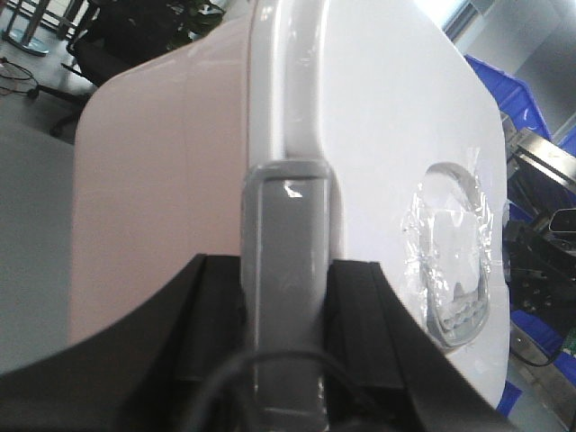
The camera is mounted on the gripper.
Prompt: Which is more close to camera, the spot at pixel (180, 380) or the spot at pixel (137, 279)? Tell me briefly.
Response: The spot at pixel (180, 380), I think.

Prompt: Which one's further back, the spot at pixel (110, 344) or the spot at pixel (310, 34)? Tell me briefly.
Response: the spot at pixel (310, 34)

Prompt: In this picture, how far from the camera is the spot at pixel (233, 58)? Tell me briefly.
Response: Looks like 15.8 cm.

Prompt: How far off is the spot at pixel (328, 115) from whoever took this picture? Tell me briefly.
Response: Close to 14.0 cm.

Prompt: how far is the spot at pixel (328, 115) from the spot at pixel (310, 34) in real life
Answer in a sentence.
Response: It's about 2.5 cm.

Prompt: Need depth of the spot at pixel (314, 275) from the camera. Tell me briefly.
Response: 10.2 cm.

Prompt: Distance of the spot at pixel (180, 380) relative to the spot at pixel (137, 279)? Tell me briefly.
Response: ~14.0 cm

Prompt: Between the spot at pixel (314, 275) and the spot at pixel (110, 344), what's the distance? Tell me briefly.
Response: Best guess: 4.6 cm.

